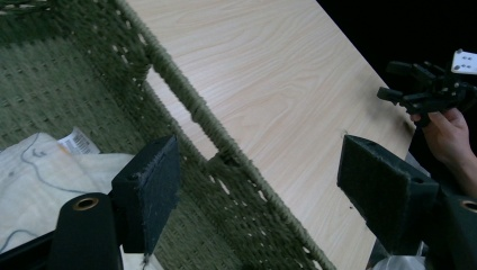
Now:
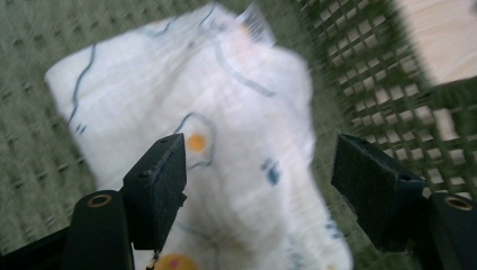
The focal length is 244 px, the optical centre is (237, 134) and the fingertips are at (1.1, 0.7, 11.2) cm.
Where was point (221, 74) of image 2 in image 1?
[42, 191]
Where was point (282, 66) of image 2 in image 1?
[113, 166]
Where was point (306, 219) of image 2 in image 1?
out of view
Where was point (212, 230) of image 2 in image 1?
out of view
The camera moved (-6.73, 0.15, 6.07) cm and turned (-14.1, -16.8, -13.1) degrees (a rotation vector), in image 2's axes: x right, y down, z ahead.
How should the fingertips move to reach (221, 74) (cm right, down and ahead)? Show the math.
Same point in image 1: (42, 191)
Lens distortion: small
Corrected for the turn = (42, 191) rotated by (14.1, 16.8, 13.1) degrees = (140, 95)
Parallax in x = 140 - 221 = -81 px
Pixels from centre = 140 - 237 = -97 px
Depth = (focal length × move right - pixels from centre × move ahead) / parallax = (244 × (-6.73) - (-97) × 6.07) / (-81) = (-1642.12 - (-588.79)) / (-81) = -1053.33 / (-81) = 13.0 cm
Right of the camera = (x - centre x) × depth / focal length = (221 - 237) × 13.0 / 244 = -0.9 cm
Down from the camera = (y - centre y) × depth / focal length = (74 - 134) × 13.0 / 244 = -3.2 cm
Offset = (right, down, depth) - fingertips = (-0.9, -3.2, 13.0) - (1.1, 0.7, 11.2) = (-2.0, -3.9, 1.8) cm
If I closed now, would that point be between the fingertips? no
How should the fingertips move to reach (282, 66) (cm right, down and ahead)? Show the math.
Same point in image 1: (113, 166)
Lens distortion: small
Corrected for the turn = (113, 166) rotated by (14.1, 16.8, 13.1) degrees = (195, 87)
Parallax in x = 195 - 282 = -87 px
Pixels from centre = 195 - 237 = -42 px
Depth = (focal length × move right - pixels from centre × move ahead) / parallax = (244 × (-6.73) - (-42) × 6.07) / (-87) = (-1642.12 - (-254.94)) / (-87) = -1387.18 / (-87) = 15.9 cm
Right of the camera = (x - centre x) × depth / focal length = (282 - 237) × 15.9 / 244 = 2.9 cm
Down from the camera = (y - centre y) × depth / focal length = (66 - 134) × 15.9 / 244 = -4.4 cm
Offset = (right, down, depth) - fingertips = (2.9, -4.4, 15.9) - (1.1, 0.7, 11.2) = (1.8, -5.1, 4.7) cm
If I closed now, would that point be between the fingertips? no
